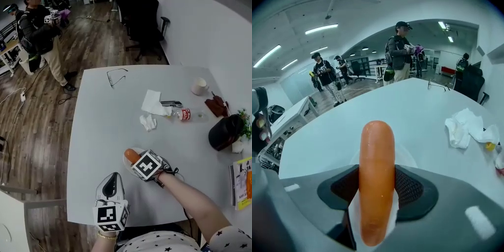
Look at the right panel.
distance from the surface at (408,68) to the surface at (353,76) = 3.66 meters
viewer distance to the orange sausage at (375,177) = 0.08 meters
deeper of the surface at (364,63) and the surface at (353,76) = The surface at (353,76)
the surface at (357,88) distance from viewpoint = 2.78 meters
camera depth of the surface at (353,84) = 3.40 meters
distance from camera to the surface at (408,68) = 1.08 meters
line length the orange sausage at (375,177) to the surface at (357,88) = 3.25 meters
